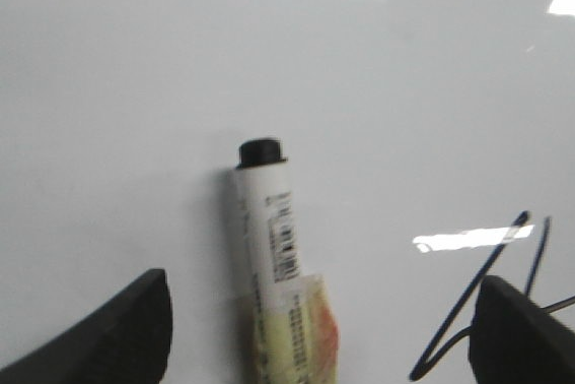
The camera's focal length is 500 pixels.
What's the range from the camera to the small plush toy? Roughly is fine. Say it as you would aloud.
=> not in this picture
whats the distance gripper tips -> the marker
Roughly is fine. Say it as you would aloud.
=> four centimetres
